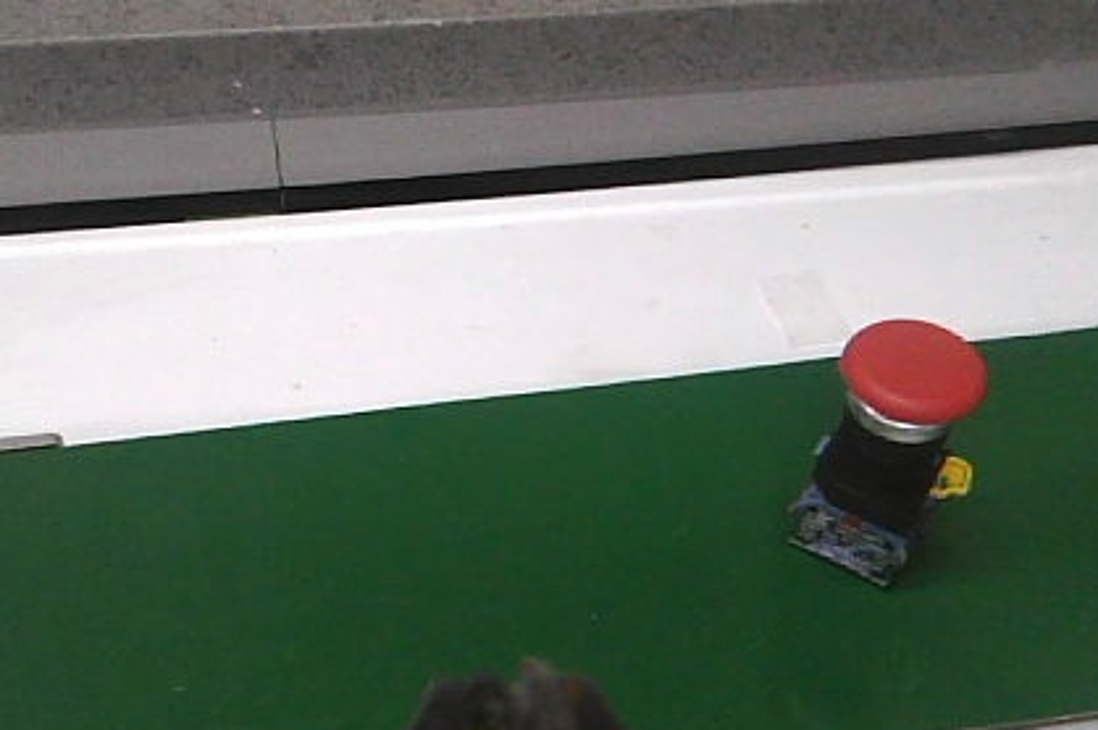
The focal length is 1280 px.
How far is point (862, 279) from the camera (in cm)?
58.9
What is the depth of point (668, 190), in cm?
62.9
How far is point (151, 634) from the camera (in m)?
0.371
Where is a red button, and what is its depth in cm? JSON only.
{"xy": [910, 368], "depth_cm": 35.4}
